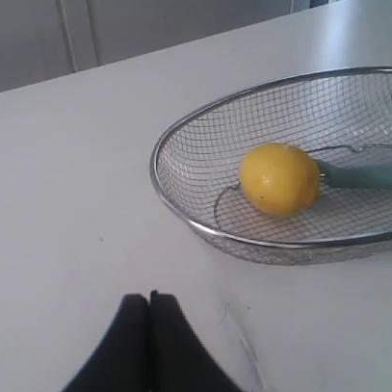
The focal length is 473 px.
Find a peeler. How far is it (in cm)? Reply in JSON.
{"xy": [384, 174], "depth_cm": 39.6}
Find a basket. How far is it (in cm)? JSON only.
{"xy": [167, 146], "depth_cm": 40.5}
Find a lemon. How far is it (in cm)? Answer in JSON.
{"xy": [278, 180], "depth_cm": 36.1}
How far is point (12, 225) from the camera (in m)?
0.426
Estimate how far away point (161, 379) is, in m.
0.081
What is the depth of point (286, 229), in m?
0.390
